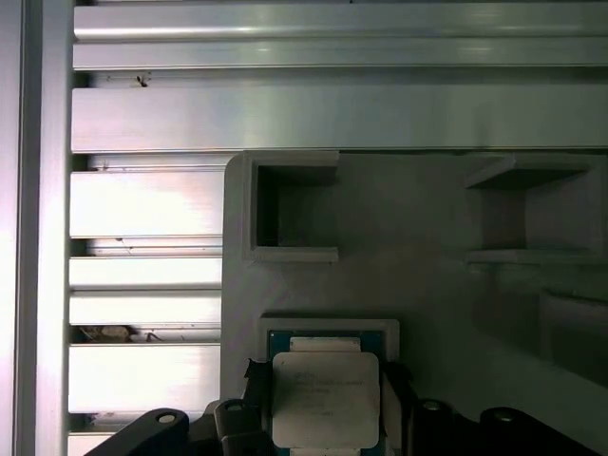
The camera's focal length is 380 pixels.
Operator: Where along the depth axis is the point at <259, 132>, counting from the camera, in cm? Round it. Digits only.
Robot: 17
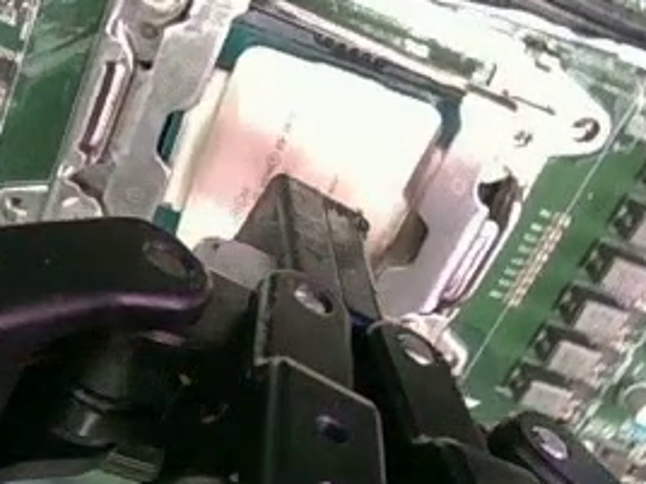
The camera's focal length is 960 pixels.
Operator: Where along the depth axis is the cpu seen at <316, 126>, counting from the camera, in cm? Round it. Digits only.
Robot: 17
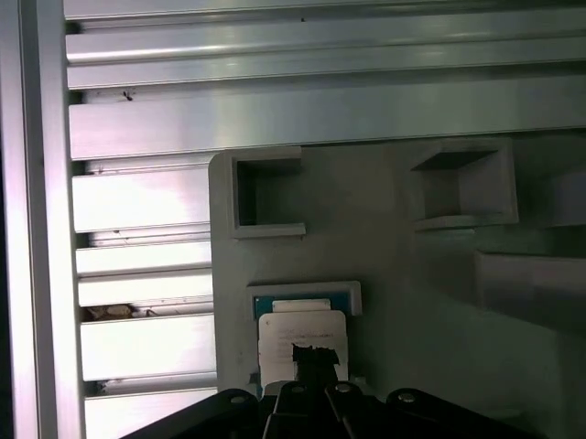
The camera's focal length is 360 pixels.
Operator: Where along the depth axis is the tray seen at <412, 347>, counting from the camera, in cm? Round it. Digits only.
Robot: 19
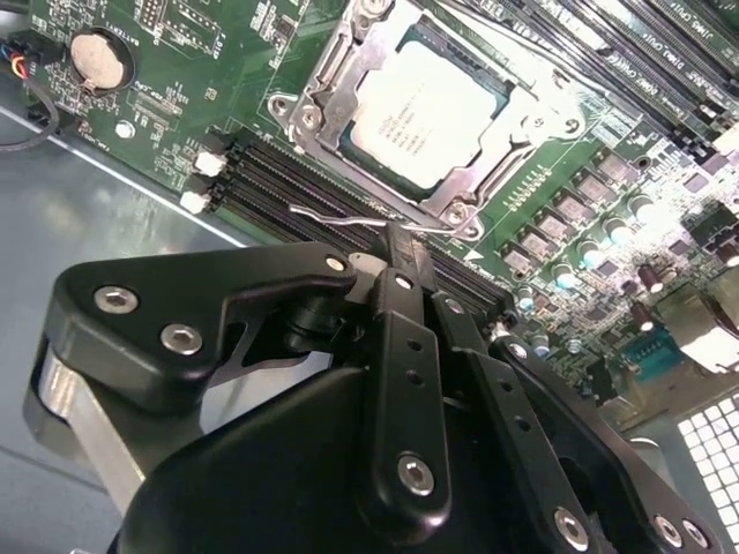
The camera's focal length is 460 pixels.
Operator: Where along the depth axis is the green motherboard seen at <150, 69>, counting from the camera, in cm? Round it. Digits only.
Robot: 18
